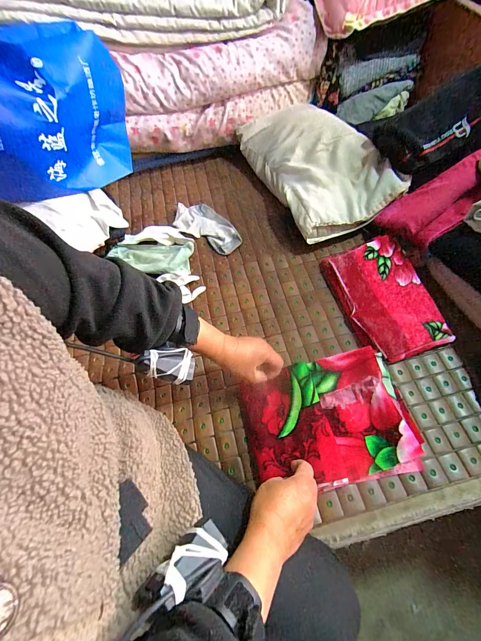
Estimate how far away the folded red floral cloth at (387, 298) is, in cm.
55.8
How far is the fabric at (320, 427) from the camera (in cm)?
46.1
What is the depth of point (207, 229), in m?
0.714
